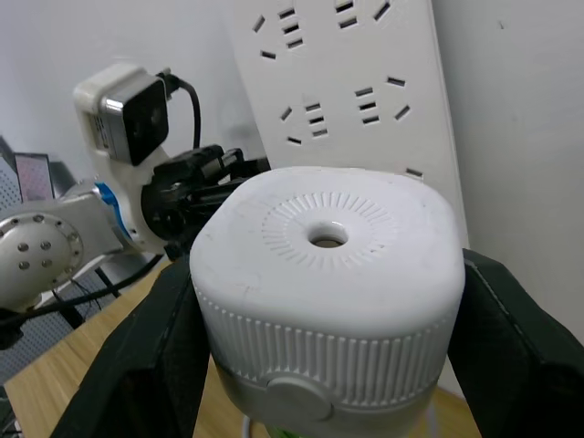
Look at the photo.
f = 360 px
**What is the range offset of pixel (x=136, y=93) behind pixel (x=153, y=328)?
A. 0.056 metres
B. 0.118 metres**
B.

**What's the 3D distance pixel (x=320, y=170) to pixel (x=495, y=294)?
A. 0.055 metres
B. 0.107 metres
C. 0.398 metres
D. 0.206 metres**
A.

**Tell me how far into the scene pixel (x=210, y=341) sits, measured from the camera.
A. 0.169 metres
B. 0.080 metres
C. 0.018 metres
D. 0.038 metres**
B.

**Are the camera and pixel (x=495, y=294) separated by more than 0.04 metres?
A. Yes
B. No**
A.

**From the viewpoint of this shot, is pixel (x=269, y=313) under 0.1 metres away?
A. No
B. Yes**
B.

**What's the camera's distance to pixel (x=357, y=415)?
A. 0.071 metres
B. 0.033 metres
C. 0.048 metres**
A.

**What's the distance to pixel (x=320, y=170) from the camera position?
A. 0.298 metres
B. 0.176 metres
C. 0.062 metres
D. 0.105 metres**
D.

